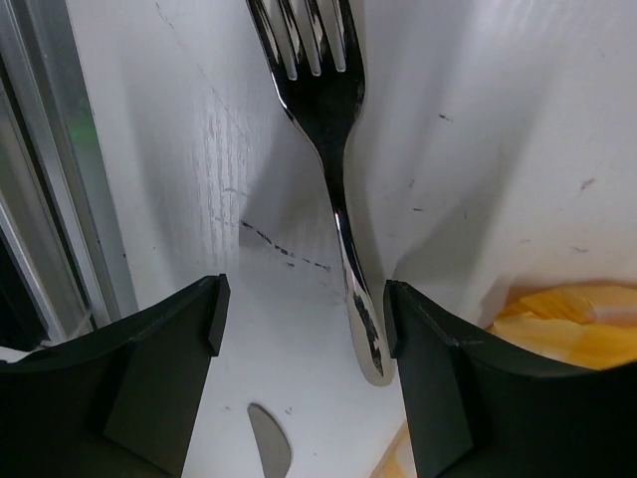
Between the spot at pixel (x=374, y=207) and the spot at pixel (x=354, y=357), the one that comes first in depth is the spot at pixel (x=374, y=207).
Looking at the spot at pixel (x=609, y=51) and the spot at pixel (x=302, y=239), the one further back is the spot at pixel (x=302, y=239).
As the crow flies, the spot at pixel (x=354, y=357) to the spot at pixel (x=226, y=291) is 7 centimetres.
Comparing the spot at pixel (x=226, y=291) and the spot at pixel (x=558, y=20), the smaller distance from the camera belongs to the spot at pixel (x=558, y=20).
